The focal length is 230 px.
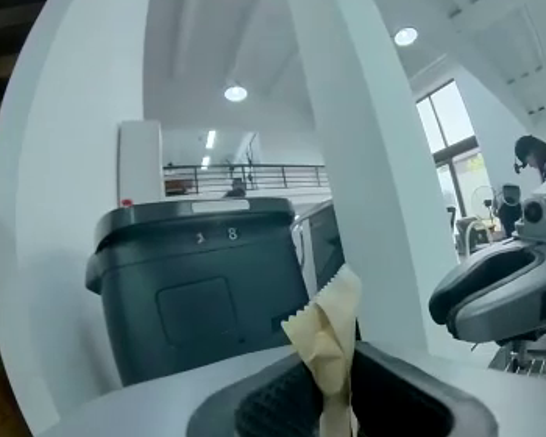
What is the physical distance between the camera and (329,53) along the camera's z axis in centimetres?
60.4

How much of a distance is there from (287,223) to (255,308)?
0.26 metres

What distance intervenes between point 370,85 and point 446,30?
2.08m

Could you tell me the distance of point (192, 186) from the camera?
18.747ft

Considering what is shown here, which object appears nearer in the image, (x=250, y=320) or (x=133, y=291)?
(x=133, y=291)

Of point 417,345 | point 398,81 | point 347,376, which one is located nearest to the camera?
point 347,376

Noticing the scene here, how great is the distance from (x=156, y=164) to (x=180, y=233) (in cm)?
118.7

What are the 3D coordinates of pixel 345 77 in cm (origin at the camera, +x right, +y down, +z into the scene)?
(17.6, -38.1, 55.4)

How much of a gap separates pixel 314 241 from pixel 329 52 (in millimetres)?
748

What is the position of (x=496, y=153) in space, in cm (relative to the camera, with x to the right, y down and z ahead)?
(439.3, -138.7, 328.7)

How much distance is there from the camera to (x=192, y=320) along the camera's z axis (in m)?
0.50

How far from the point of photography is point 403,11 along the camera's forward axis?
4.153 ft

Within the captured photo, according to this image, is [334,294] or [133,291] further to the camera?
[133,291]

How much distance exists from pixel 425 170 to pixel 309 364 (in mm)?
573

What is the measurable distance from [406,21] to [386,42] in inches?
55.89

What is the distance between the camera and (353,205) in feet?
1.95

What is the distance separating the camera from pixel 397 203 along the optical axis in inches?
17.88

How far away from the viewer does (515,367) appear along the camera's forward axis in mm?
704

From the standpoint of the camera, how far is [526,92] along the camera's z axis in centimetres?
220.9

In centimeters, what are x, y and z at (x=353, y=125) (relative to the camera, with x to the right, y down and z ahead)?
(19.7, -24.1, 55.4)

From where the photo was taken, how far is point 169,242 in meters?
0.52

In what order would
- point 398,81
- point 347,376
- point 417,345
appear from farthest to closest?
point 398,81, point 417,345, point 347,376
